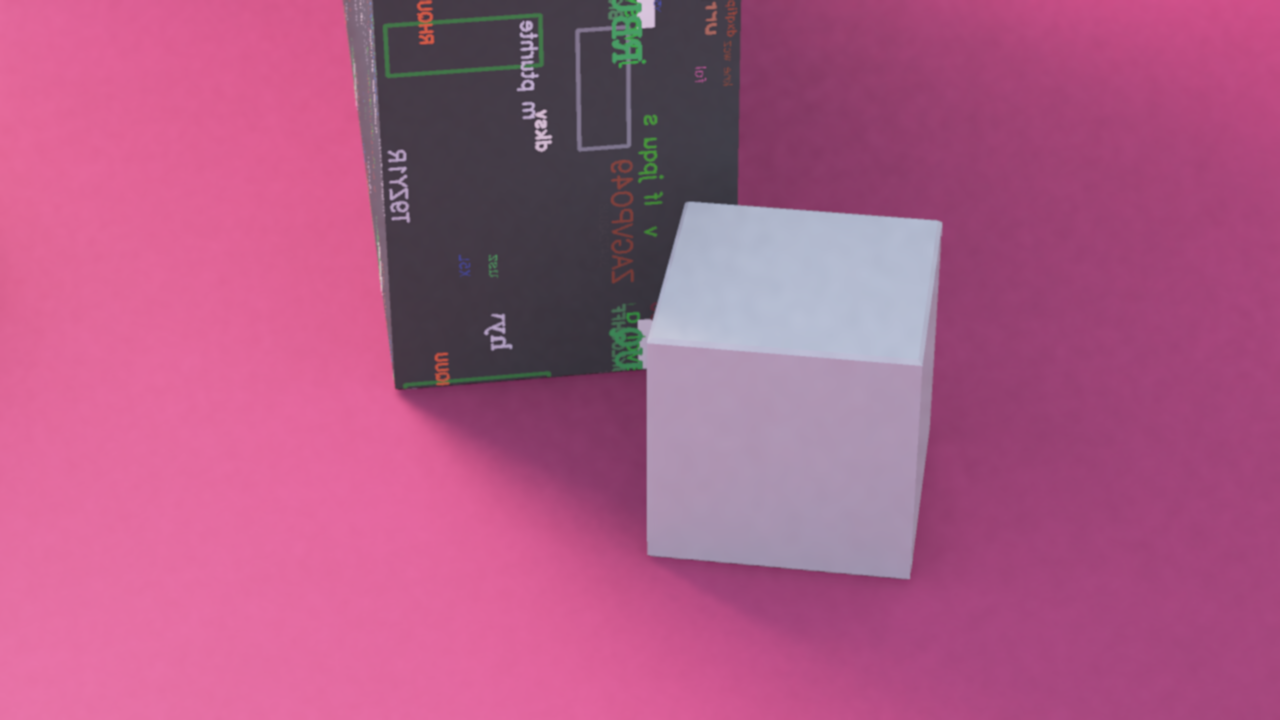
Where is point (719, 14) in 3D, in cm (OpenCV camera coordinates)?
(1.1, -4.8, 42.6)

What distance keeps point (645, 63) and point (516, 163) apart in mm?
24

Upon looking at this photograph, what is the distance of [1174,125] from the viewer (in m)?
0.520

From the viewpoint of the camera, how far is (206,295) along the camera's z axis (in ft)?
1.563

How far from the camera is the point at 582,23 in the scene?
0.424m

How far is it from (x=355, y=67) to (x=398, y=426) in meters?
0.091

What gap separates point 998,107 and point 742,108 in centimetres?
4.4

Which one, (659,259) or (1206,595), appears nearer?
(1206,595)

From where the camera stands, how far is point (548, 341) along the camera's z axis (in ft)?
1.484

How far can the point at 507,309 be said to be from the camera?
0.448 m

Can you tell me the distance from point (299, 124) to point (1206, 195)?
154 mm

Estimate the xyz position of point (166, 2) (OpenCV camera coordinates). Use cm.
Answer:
(-8.7, -6.6, 56.0)

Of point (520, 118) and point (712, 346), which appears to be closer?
point (712, 346)

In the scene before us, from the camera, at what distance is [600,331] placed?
0.453m

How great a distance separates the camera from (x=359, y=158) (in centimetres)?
51.2

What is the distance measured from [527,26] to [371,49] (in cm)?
2.6

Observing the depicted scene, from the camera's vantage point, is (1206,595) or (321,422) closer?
(1206,595)

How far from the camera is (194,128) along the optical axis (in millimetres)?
520

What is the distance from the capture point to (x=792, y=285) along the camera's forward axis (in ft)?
1.347

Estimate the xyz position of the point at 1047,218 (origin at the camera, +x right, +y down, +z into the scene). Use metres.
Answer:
(0.066, -0.023, 0.495)

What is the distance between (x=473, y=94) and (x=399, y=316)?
3.8cm
